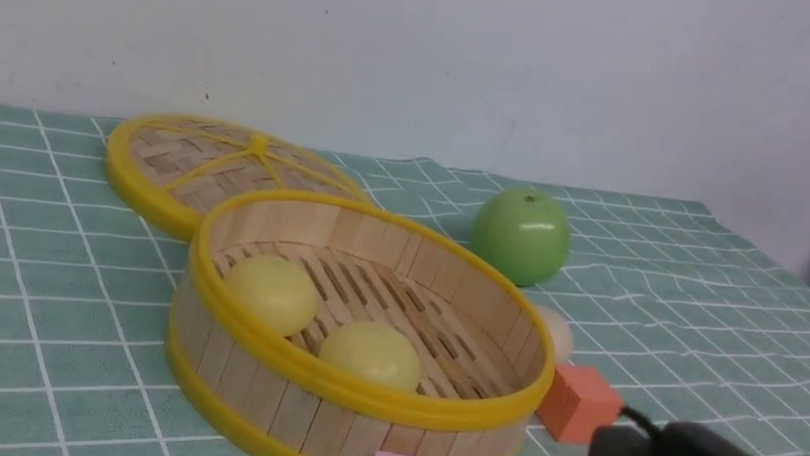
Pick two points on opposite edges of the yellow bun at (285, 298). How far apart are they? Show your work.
Physical size ≈ 5.2 cm
Edges: (242, 261), (311, 321)
Size in pixels = √((311 − 242)² + (321 − 261)²) = 91 px
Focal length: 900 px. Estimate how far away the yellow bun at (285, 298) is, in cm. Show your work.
Depth = focal length × physical size / size in pixels = 900 × 5.2 / 91 = 51.4 cm
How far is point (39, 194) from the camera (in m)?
0.618
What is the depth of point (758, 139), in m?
1.138
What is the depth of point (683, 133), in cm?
107.9
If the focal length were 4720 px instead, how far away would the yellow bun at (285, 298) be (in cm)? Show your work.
Depth = focal length × physical size / size in pixels = 4720 × 5.2 / 91 = 269.7 cm
